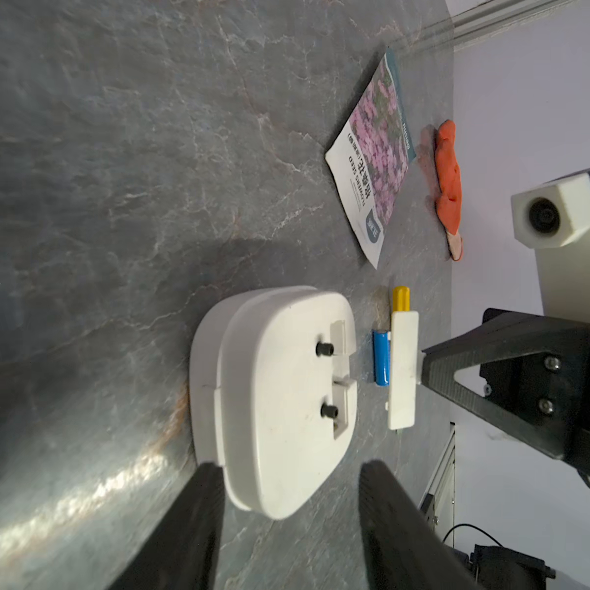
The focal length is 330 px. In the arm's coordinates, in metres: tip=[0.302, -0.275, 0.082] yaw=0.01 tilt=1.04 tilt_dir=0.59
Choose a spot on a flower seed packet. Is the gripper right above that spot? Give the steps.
Flower seed packet: pixel (369, 156)
Where the gripper would land: (156, 428)
Error right in the image: about 0.182 m
Error up in the image: about 0.158 m
Image right, in the arm's axes = (cos(yaw), sin(yaw)) = (cos(0.01), sin(0.01)) = (1.000, 0.010)
Image up, in the arm's axes = (-sin(yaw), cos(yaw)) = (-0.010, 1.000)
Move = error right * image right + error up * image up = 0.182 * (1.000, 0.010) + 0.158 * (-0.010, 1.000) = (0.180, 0.160) m
New position = tip + move = (0.302, -0.275) + (0.180, 0.160) = (0.482, -0.115) m
Length of the move = sqrt(0.180^2 + 0.160^2) = 0.241 m
Lined up (within 0.02 m)? 0.241 >= 0.02, so no
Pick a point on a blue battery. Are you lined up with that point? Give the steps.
Blue battery: pixel (379, 335)
Where the gripper would land: (156, 428)
Error right in the image: about 0.220 m
Error up in the image: about 0.017 m
Image right, in the arm's axes = (cos(yaw), sin(yaw)) = (cos(0.01), sin(0.01)) = (1.000, 0.010)
Image up, in the arm's axes = (-sin(yaw), cos(yaw)) = (-0.010, 1.000)
Move = error right * image right + error up * image up = 0.220 * (1.000, 0.010) + 0.017 * (-0.010, 1.000) = (0.220, 0.019) m
New position = tip + move = (0.302, -0.275) + (0.220, 0.019) = (0.522, -0.256) m
Length of the move = sqrt(0.220^2 + 0.019^2) = 0.221 m
Lined up (within 0.02 m)? 0.221 >= 0.02, so no
